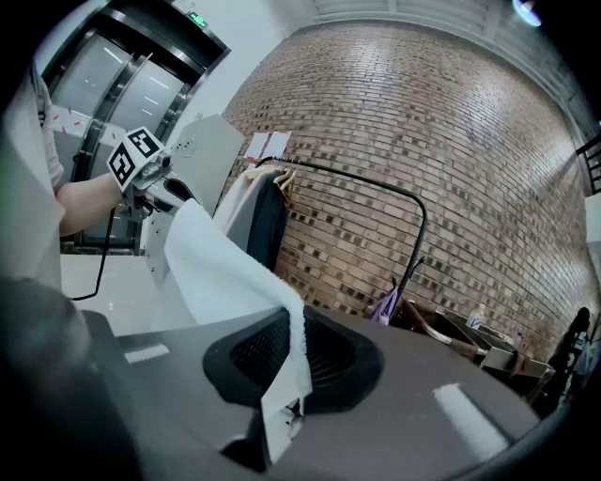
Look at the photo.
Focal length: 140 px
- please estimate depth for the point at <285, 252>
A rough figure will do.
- 103 centimetres
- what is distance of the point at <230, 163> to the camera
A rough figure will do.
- 131 centimetres
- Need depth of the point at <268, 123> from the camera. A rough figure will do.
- 120 centimetres
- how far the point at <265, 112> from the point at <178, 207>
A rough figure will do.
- 169 centimetres
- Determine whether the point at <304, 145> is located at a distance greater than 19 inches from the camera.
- Yes
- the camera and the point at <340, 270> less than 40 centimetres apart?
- No
